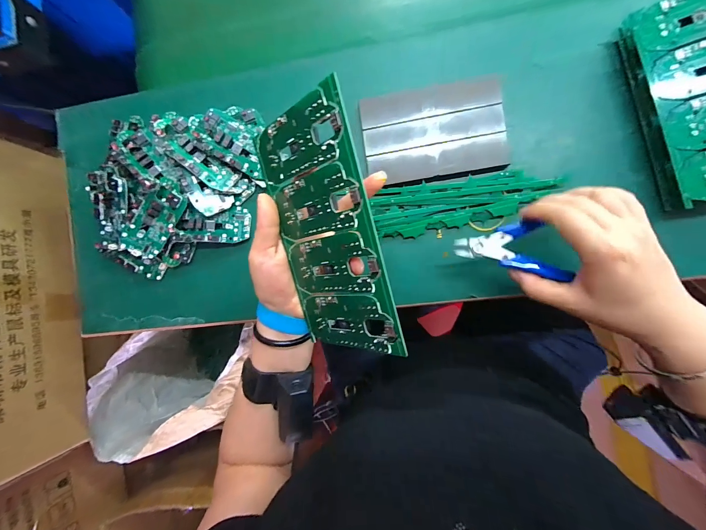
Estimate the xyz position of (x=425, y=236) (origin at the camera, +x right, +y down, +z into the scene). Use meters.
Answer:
(0.081, -0.031, 0.337)

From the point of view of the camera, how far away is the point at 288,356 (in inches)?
12.03

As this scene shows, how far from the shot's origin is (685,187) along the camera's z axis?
0.916 ft

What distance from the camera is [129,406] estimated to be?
633 mm

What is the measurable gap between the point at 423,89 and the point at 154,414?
0.818 m

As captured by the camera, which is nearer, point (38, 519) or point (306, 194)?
point (306, 194)

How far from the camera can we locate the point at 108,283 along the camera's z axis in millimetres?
379

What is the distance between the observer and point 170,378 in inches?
28.47

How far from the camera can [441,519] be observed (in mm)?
263

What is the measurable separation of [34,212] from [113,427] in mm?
425

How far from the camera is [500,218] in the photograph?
0.326m

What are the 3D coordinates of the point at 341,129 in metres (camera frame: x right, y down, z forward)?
(-0.007, -0.087, 0.193)

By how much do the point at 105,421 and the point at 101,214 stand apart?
1.530 ft

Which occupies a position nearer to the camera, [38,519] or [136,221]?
[136,221]

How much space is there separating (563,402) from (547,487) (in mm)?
194

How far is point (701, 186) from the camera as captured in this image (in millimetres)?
277

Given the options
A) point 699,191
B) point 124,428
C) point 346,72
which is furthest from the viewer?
point 124,428

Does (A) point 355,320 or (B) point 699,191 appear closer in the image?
(A) point 355,320

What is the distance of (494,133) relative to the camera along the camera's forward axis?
31.9cm

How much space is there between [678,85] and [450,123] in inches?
7.90

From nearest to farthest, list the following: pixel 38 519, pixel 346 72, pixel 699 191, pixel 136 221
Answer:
pixel 699 191 < pixel 136 221 < pixel 346 72 < pixel 38 519

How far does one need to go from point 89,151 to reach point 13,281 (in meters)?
0.238

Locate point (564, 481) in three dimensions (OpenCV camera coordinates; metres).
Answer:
(0.157, 0.161, 0.225)
